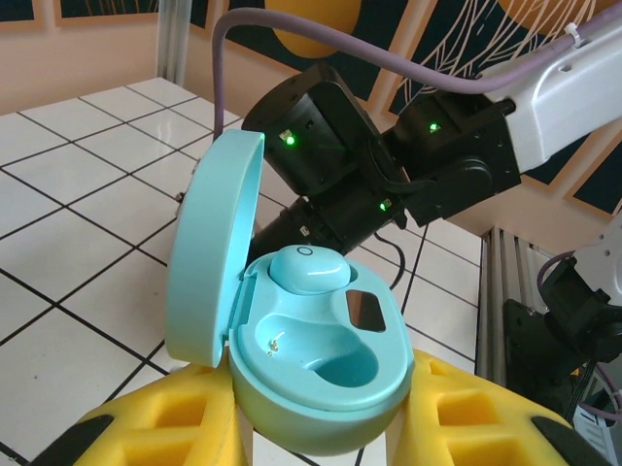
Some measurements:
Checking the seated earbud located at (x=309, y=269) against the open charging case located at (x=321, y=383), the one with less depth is the open charging case.
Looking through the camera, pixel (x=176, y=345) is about 0.072 meters away.
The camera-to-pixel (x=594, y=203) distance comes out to 0.646 meters.
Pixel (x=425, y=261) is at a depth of 0.572 meters.
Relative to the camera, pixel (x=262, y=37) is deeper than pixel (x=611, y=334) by 0.349 meters.
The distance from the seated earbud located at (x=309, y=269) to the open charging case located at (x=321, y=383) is 0.029 meters.
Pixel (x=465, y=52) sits 0.612 meters from the camera.
